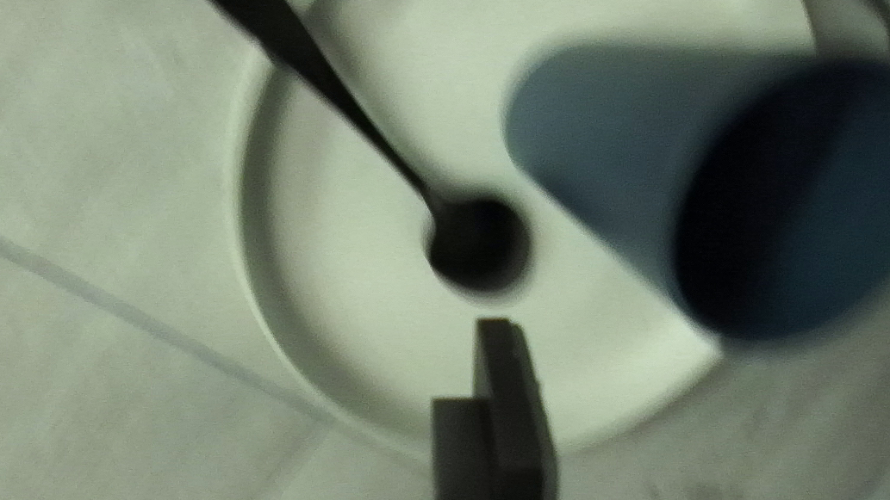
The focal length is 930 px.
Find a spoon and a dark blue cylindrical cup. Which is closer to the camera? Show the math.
Spoon: pixel (482, 235), depth ≈ 37.4 cm
Dark blue cylindrical cup: pixel (745, 164), depth ≈ 33.0 cm
Compare the depths: 33.0 < 37.4
Closer to the camera: dark blue cylindrical cup
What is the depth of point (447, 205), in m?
0.364
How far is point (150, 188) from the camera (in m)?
0.347
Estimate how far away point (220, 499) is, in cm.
40.9
